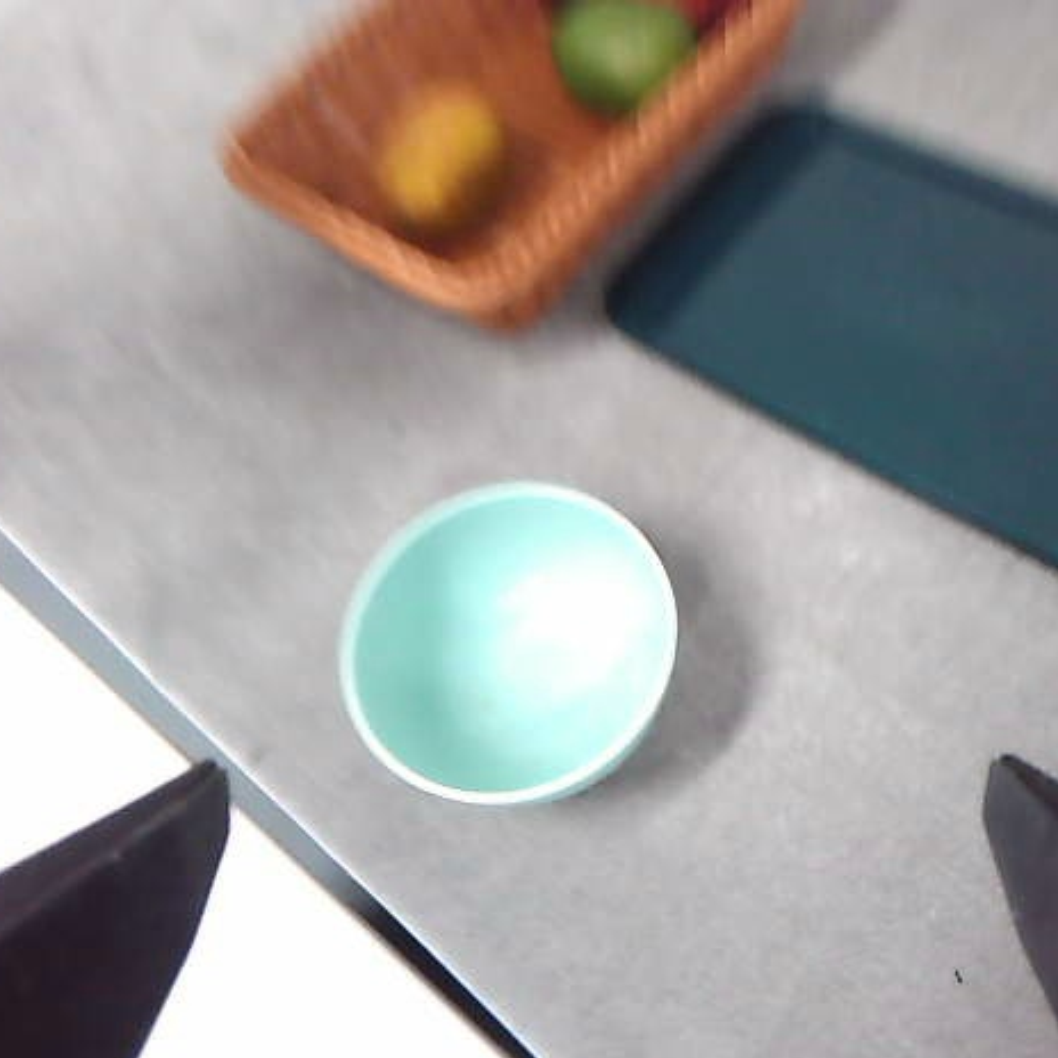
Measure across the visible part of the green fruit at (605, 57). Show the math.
Real size ≈ 6.6 cm
Edges: (555, 57), (687, 57)
Size in pixels = 687 - 555 = 132 px
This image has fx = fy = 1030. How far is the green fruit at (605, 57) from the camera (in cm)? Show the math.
Depth = focal length · real size / size in pixels = 1030 · 6.6 / 132 = 51.5 cm
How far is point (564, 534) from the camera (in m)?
0.397
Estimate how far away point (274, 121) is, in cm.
50.6
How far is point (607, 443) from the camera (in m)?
0.457
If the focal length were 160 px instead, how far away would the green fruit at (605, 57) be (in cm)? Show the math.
Depth = focal length · real size / size in pixels = 160 · 6.6 / 132 = 8.0 cm
